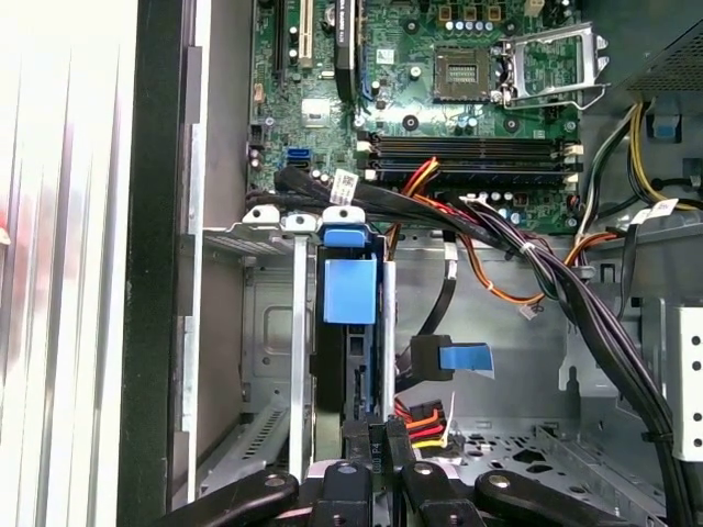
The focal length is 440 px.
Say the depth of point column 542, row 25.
32.3 cm

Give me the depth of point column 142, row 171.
16.5 cm

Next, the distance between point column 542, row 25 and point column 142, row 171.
31.0 cm

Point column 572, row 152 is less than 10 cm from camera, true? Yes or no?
no

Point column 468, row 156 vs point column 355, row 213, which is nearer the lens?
point column 355, row 213

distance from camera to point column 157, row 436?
16.0 cm

